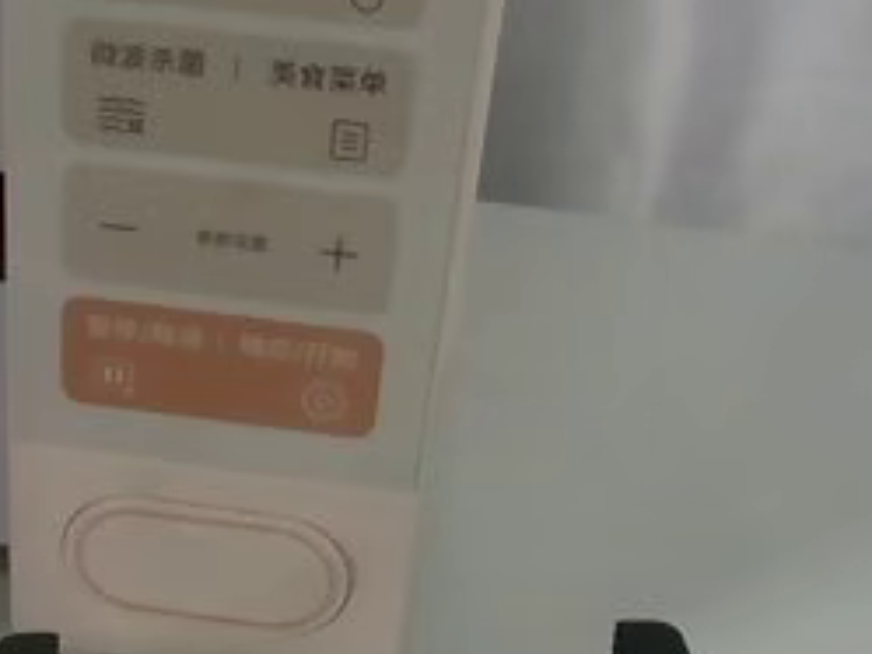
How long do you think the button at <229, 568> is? 5.7 cm.
